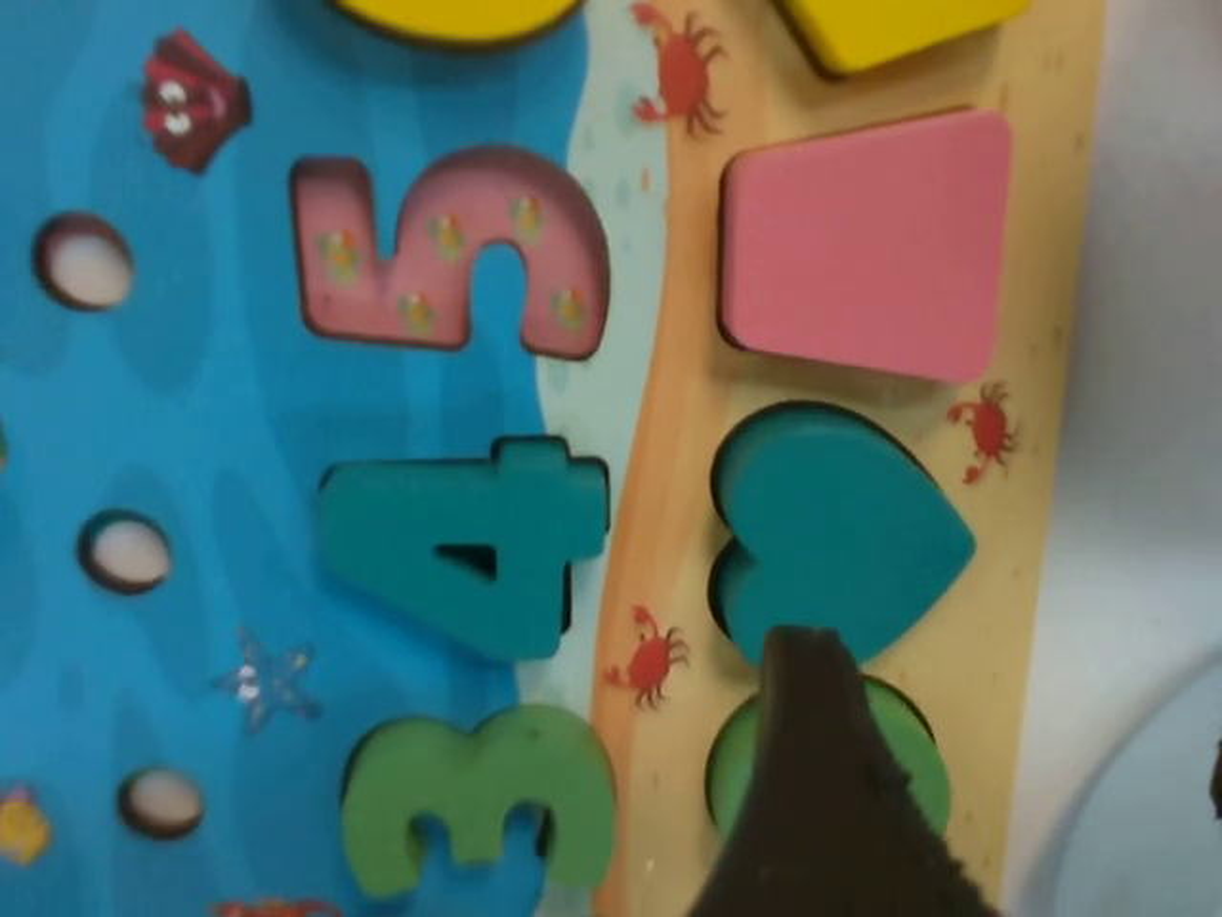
The span of the pink block from edge to edge is 36 mm.
Along the camera's viewing axis, the pink block is 145 mm out.
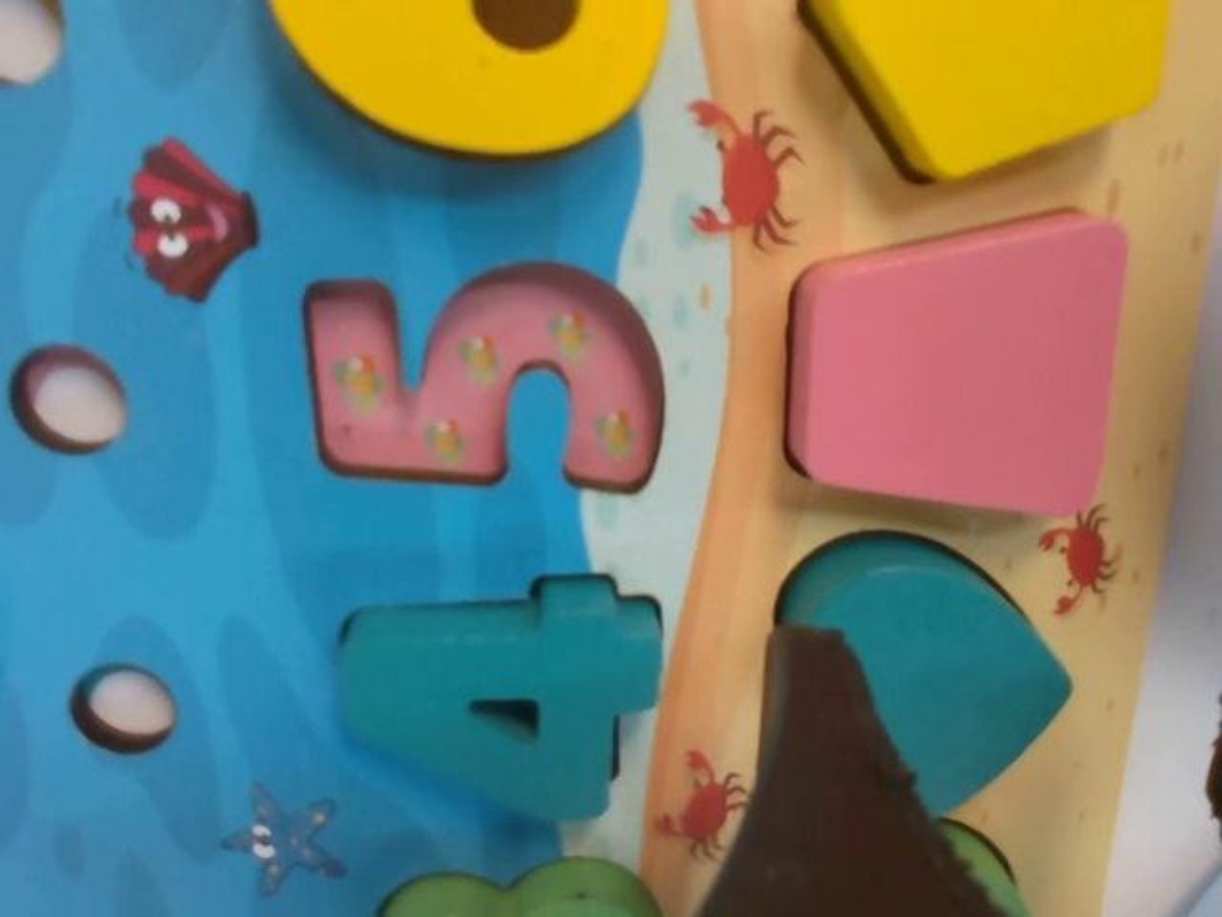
Along the camera's viewing axis, the pink block @ (955, 365) is 128 mm out.
